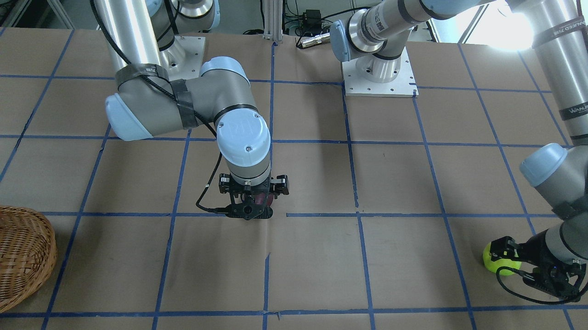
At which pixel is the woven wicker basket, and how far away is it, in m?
(32, 262), 0.745 m
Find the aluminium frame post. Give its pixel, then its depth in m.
(273, 9), 1.089 m
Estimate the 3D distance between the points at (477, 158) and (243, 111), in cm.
82.0
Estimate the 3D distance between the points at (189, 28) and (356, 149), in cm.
62.5
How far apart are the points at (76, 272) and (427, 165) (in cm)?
96.5
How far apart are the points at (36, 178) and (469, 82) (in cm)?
139.1
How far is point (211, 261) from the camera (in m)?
0.787
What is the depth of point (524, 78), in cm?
115.7
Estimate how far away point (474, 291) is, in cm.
77.5
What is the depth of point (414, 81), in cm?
111.7
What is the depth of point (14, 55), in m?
1.094
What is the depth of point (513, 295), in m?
0.764
